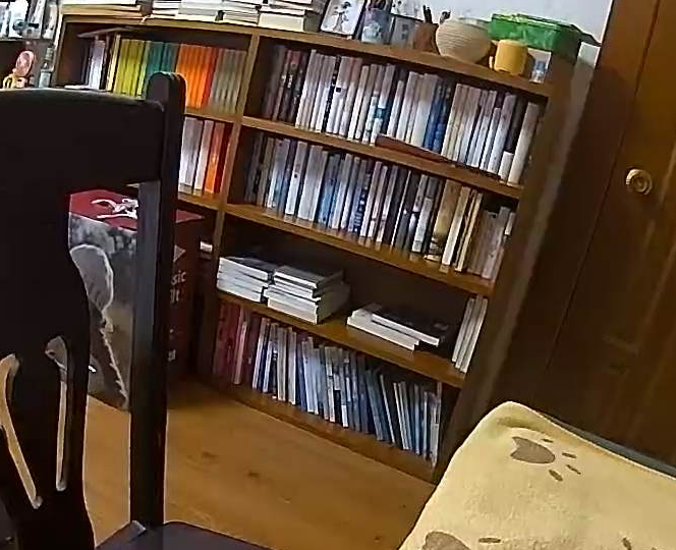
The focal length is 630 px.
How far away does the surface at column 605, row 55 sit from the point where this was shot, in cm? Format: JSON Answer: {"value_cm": 149.4}
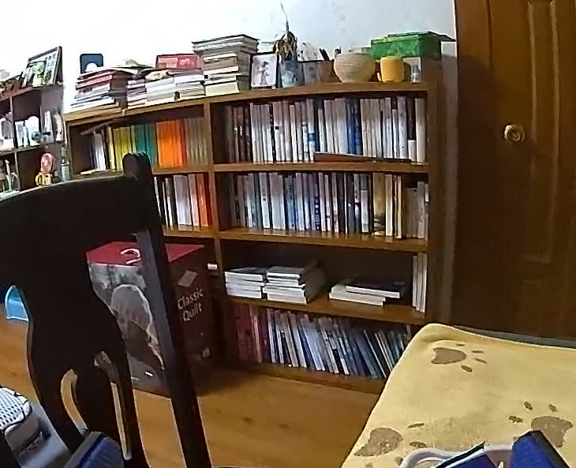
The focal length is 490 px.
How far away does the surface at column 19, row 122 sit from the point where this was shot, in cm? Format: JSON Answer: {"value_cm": 236.1}
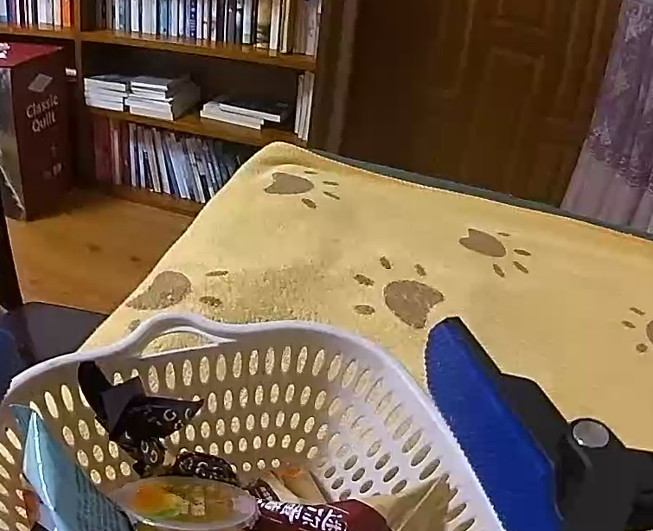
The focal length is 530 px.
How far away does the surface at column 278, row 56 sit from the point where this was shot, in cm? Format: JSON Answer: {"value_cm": 141.0}
